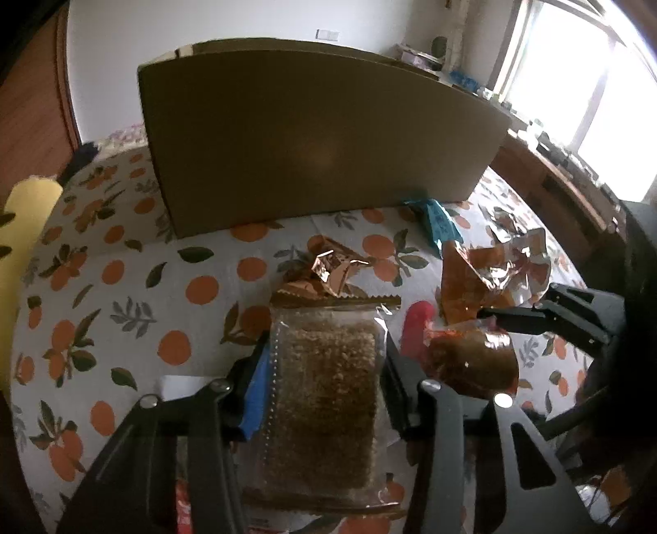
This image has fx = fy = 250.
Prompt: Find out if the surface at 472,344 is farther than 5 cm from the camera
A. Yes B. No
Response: A.

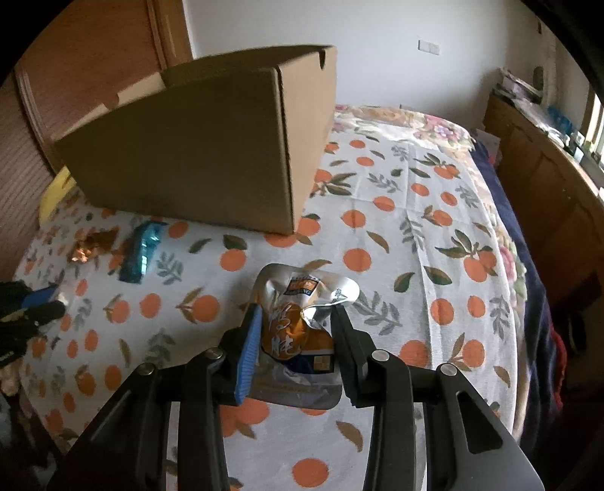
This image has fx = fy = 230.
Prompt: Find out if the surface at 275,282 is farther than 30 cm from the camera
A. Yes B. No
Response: B.

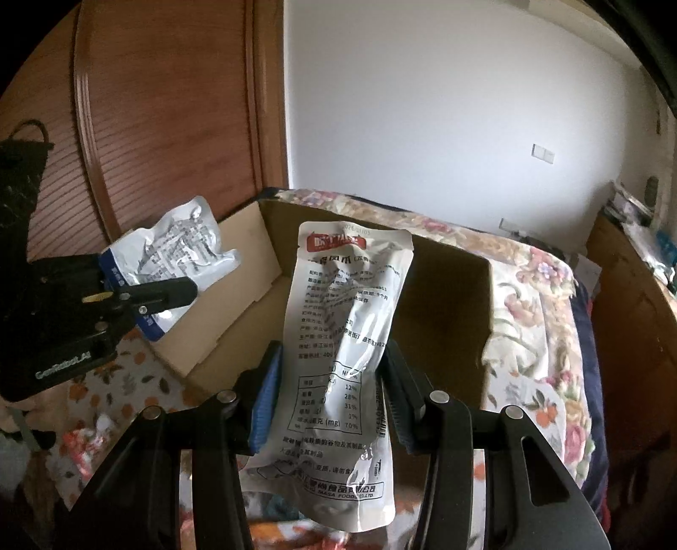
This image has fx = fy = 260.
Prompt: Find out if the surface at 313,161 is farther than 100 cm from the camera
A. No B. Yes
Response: B.

